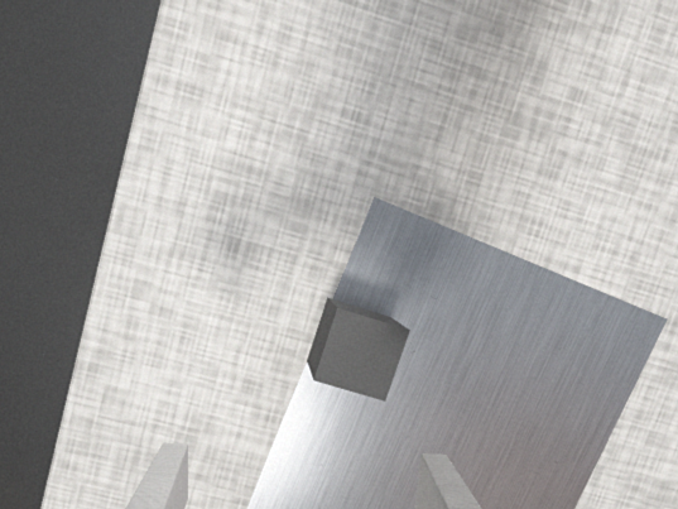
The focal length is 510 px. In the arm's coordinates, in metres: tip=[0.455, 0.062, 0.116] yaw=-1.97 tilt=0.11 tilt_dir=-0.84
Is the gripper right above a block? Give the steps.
Block: at (356, 349)
Where the gripper would land: (284, 366)
Error right in the image ≈ 0.036 m
Error up in the image ≈ 0.023 m
Image right, in the arm's axes = (cos(yaw), sin(yaw)) = (cos(-1.97), sin(-1.97)) = (-0.389, -0.921)
Image up, in the arm's axes = (-sin(yaw), cos(yaw)) = (0.921, -0.389)
Move = error right × image right + error up × image up = 0.036 × (-0.389, -0.921) + 0.023 × (0.921, -0.389) = (0.007, -0.042) m
New position = tip + move = (0.455, 0.062) + (0.007, -0.042) = (0.462, 0.020) m
Length of the move = √(0.007² + (-0.042)²) = 0.043 m
Lined up (within 0.02 m)? 0.043 ≥ 0.02, so no
